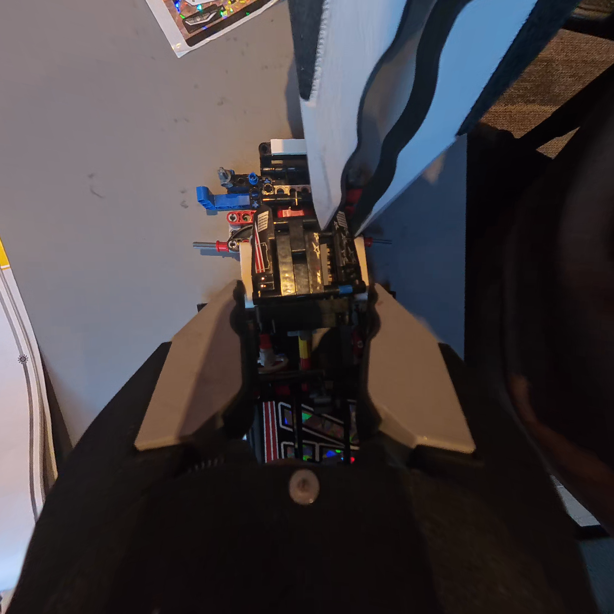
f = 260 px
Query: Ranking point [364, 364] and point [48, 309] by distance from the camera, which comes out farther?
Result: point [48, 309]
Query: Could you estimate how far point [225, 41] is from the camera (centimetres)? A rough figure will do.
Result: 17 centimetres
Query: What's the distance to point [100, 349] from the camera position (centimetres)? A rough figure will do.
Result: 18 centimetres
